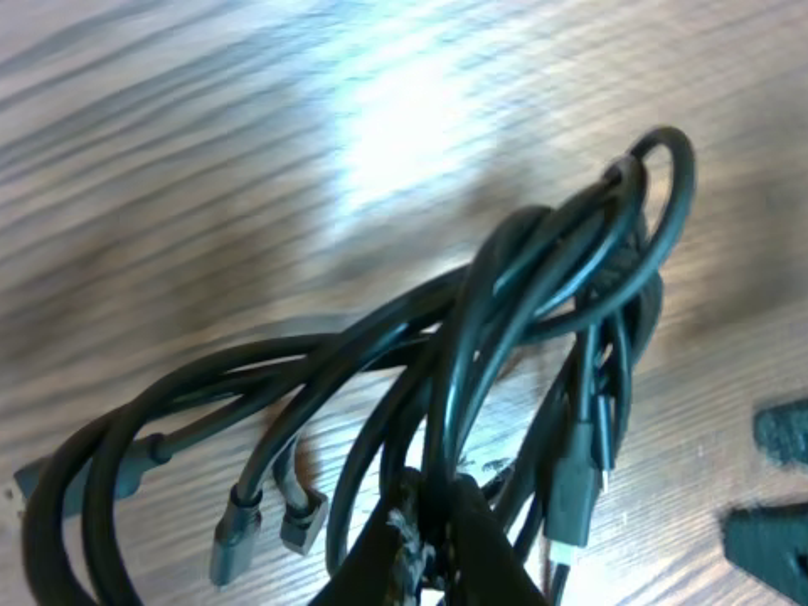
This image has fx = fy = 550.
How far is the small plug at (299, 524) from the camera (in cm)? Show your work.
Actual size ≈ 2.1 cm
Edges: (288, 548), (315, 492)
Apparent size = sqrt((315 - 288)^2 + (548 - 492)^2) = 62 px
Distance from the camera = focal length * actual size / apparent size = 550 * 2.1 / 62 = 18.6 cm
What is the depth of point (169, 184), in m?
0.15
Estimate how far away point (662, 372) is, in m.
0.21
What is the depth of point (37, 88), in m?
0.14
